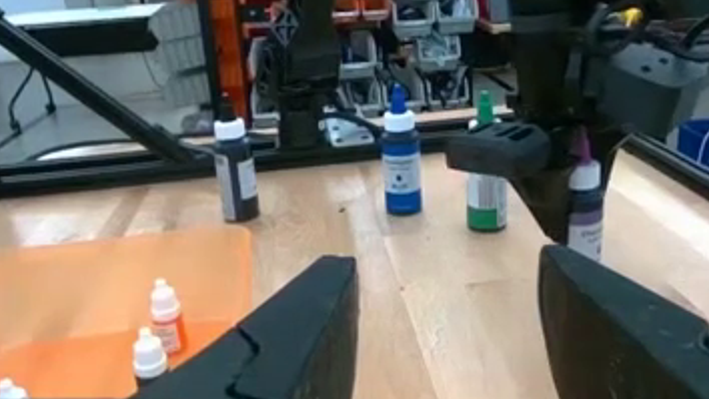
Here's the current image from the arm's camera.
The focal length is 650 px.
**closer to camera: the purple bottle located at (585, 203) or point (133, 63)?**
the purple bottle located at (585, 203)

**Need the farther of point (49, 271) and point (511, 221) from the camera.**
point (511, 221)

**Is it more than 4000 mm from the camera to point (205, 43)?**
no

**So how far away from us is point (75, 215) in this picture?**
664 mm

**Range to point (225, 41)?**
2428 mm

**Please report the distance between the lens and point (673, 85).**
344 mm

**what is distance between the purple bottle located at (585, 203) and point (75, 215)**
497 mm

